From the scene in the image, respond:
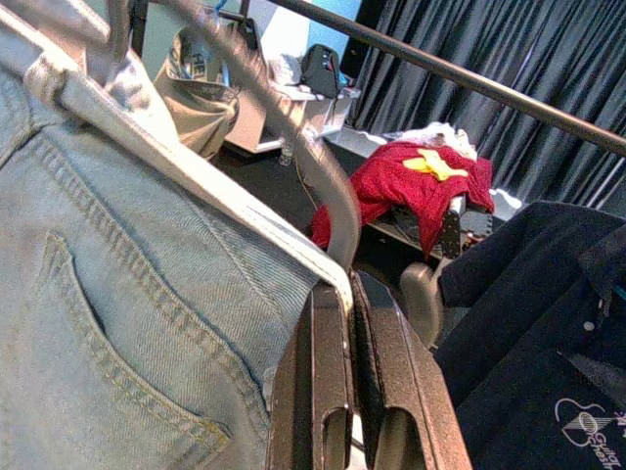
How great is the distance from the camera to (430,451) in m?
0.062

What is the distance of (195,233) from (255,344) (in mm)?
35

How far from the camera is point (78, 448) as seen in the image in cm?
13.5

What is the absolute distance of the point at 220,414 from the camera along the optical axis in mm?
110

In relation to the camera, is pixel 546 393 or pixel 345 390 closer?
pixel 345 390

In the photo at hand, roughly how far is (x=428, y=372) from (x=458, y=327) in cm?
62.6

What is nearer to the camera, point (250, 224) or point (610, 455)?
point (250, 224)

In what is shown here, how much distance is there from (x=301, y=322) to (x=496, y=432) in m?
0.601

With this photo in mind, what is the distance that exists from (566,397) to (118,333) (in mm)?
562

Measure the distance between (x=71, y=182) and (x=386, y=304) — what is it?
10.3cm

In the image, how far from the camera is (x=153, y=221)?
117mm

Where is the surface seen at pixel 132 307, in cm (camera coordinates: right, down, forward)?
(-5.4, 2.3, 11.9)

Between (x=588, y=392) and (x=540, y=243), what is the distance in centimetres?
19.5

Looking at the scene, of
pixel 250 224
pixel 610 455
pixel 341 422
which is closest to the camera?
pixel 341 422

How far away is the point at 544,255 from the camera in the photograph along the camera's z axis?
1.801 ft

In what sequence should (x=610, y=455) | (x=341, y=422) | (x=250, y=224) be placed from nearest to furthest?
1. (x=341, y=422)
2. (x=250, y=224)
3. (x=610, y=455)

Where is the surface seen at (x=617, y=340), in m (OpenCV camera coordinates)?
(0.361, 0.130, 0.466)

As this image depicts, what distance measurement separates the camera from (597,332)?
48.2 cm

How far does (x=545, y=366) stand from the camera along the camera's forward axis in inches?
20.55

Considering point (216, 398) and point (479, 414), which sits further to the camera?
point (479, 414)

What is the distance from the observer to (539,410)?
1.693 feet

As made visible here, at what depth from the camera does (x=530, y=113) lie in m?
0.473

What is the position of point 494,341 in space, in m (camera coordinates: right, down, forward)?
(0.277, 0.168, 0.599)
